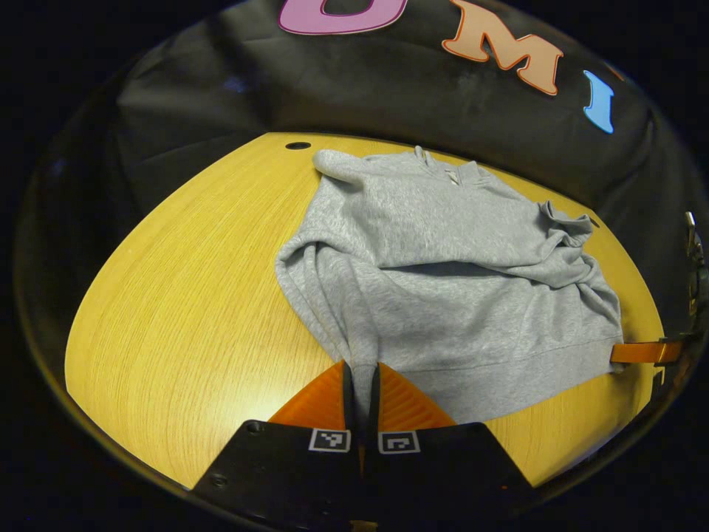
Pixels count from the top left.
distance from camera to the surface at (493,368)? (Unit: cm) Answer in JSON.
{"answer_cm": 13}
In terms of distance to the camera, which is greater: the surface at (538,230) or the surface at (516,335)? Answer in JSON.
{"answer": "surface at (538,230)"}
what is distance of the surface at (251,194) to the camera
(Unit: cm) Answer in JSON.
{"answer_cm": 27}
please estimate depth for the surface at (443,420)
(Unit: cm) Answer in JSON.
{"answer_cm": 7}
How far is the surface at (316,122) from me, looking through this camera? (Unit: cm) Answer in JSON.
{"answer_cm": 45}
